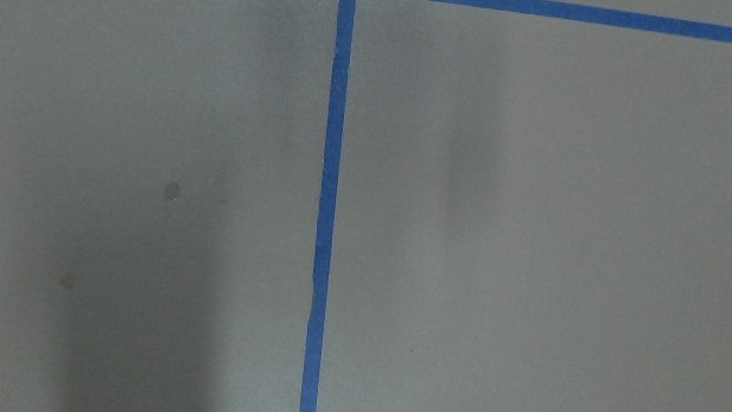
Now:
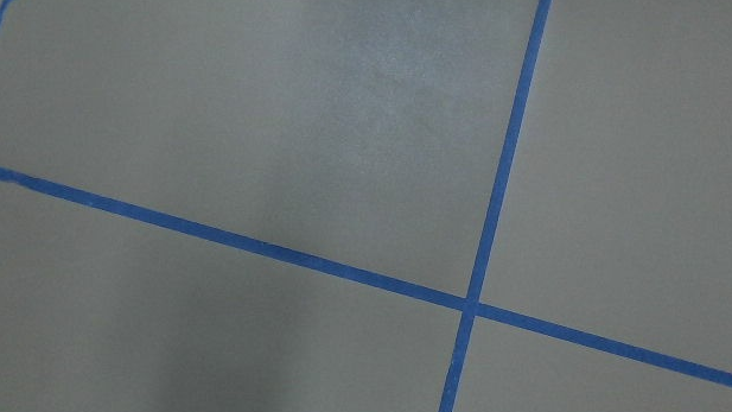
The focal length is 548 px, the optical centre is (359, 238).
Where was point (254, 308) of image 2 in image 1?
[79, 22]
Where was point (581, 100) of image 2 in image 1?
out of view
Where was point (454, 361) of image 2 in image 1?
[339, 51]
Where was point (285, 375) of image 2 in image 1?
[135, 98]
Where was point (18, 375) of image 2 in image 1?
out of view
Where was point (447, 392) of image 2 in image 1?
[336, 89]
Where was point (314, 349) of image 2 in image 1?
[165, 61]
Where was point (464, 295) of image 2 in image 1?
out of view
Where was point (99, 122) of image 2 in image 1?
out of view
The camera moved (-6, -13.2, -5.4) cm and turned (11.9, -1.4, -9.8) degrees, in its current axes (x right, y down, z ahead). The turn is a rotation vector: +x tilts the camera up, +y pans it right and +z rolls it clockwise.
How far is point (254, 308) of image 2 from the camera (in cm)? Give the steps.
In image 1: (79, 22)
Lens distortion: small
With the camera's turn undone = (79, 22) rotated by (-11.9, 1.4, 9.8) degrees = (141, 107)
Shift in y = 107 − 308 = -201 px
Pixels from centre = 107 − 238 = -131 px
Depth = (focal length × move down − pixels from centre × move ahead) ÷ shift = (548 × (-13.2) − (-131) × (-5.4)) ÷ (-201) = (-7233.6 − 707.4) ÷ (-201) = -7941 ÷ (-201) = 39.5 cm
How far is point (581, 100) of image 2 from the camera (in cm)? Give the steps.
In image 1: out of view, so can't triangulate
Depth ≈ 43.9 cm
